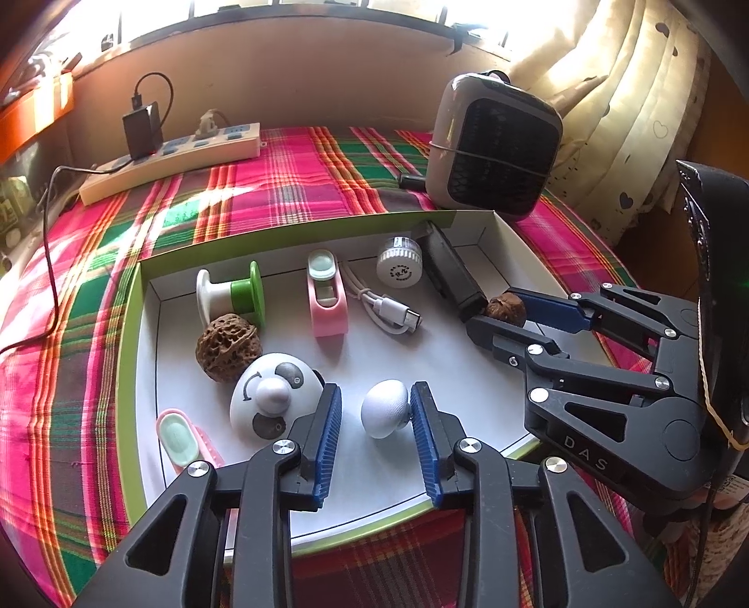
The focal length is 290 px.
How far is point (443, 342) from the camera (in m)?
0.159
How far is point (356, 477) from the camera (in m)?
0.110
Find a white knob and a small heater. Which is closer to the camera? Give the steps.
White knob: at (386, 412), depth: about 10.9 cm
Small heater: at (495, 140), depth: about 18.6 cm
Depths: 10.9 < 18.6
Closer: white knob
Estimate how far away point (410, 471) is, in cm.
11.4
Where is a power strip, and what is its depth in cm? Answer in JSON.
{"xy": [238, 142], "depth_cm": 25.1}
